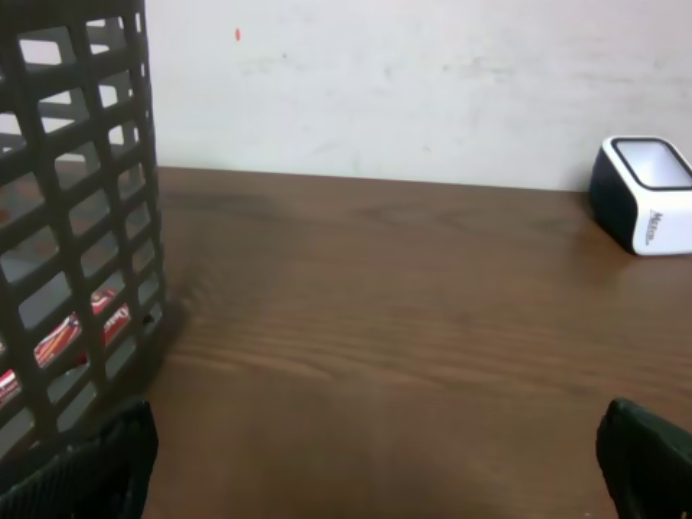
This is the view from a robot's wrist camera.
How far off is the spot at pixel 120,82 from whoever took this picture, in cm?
21.8 centimeters.
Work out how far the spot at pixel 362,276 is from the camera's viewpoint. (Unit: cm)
Roughly 41.6 centimeters.
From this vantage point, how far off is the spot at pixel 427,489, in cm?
Estimated at 24.8 centimeters.
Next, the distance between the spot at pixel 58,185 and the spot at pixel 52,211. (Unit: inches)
Best guess: 0.4 inches.
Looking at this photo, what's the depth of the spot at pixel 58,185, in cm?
Around 18.3 centimeters.
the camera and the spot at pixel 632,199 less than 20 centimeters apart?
no
